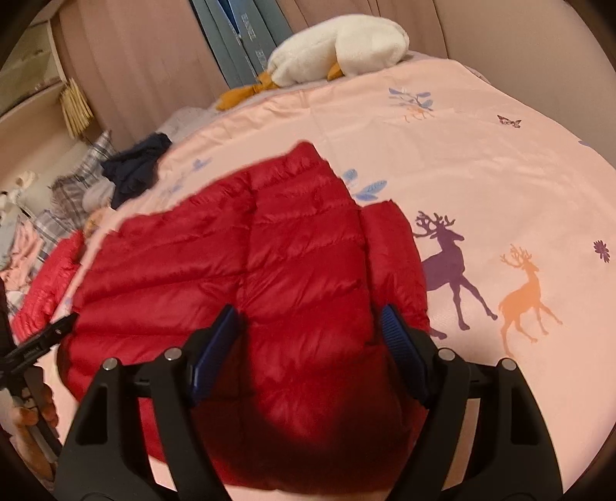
- the surface at 262,239 to the surface at 247,212 straight line: 0.040 m
- Euclidean distance the surface at 283,371 to the surface at 338,136: 0.379 m
- the surface at 195,178 camera range: 0.506 m
- the surface at 267,205 to the surface at 195,178 dist: 0.421 m
- the surface at 283,371 vs the surface at 267,205 closest: the surface at 283,371
